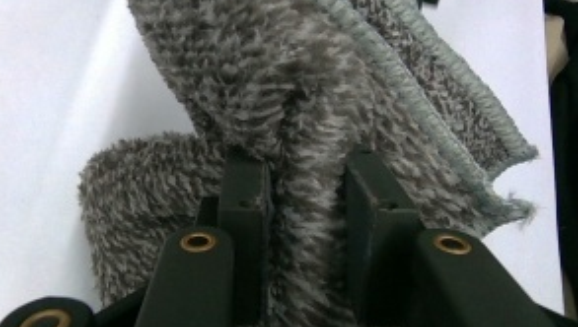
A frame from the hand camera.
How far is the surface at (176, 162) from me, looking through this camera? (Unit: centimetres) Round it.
11

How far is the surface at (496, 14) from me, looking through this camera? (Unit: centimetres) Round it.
22

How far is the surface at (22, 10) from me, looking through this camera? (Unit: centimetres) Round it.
19

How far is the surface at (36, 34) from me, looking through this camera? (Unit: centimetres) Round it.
19

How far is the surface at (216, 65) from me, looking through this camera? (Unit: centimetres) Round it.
9

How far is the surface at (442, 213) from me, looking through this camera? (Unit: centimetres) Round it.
10

